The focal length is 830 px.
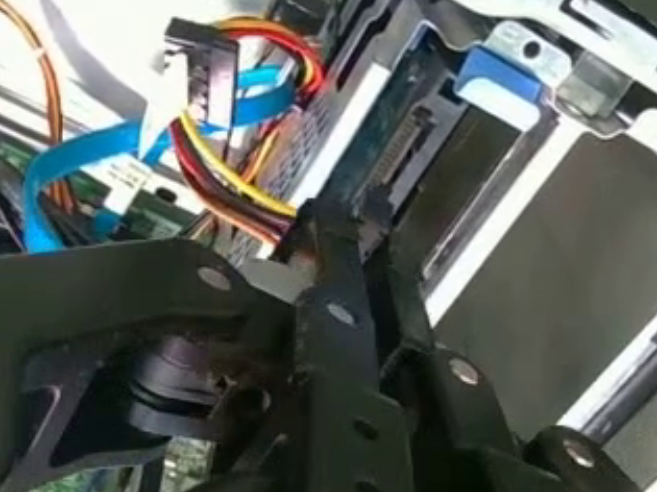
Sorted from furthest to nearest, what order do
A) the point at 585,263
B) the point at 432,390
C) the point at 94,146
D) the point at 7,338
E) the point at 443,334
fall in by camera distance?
the point at 443,334, the point at 585,263, the point at 94,146, the point at 432,390, the point at 7,338

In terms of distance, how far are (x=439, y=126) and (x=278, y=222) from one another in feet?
0.129

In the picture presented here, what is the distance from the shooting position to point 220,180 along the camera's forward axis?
17.6 cm

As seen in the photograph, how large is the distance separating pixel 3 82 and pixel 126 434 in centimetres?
25.0

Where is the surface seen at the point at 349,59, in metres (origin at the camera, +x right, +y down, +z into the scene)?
(0.005, -0.047, 0.214)

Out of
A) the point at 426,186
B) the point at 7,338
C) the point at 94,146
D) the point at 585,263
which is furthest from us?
the point at 585,263

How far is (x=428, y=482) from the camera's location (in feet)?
0.360

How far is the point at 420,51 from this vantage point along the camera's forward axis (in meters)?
0.175

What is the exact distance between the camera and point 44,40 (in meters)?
0.313

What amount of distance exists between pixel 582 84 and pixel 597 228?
3.56 inches

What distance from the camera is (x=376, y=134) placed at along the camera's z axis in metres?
0.181

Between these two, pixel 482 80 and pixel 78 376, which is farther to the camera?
pixel 482 80

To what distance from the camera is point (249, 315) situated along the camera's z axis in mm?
115

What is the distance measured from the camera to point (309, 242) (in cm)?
14.3

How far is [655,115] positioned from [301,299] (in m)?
0.090

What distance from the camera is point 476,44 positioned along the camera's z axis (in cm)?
16.4

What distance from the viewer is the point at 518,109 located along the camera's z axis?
0.537 feet

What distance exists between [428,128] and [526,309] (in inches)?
4.74

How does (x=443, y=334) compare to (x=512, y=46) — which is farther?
(x=443, y=334)

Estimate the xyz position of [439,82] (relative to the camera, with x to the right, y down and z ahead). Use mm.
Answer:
(22, -33, 171)

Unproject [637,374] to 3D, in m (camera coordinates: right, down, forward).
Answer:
(0.070, 0.029, 0.189)

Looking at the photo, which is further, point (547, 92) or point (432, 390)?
point (547, 92)

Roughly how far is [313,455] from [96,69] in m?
0.269
